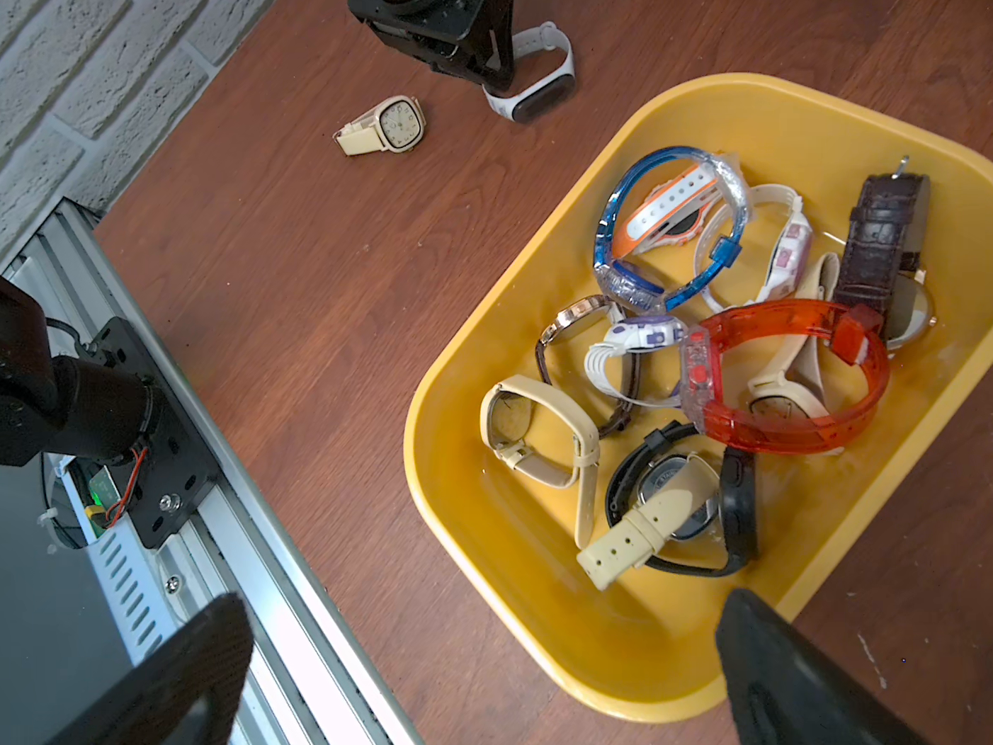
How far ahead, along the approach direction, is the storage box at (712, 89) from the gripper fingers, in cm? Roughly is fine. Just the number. 19
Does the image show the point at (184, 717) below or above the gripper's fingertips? below
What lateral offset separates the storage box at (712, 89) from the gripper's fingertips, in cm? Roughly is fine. 10 right
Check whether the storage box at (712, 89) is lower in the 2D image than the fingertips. no
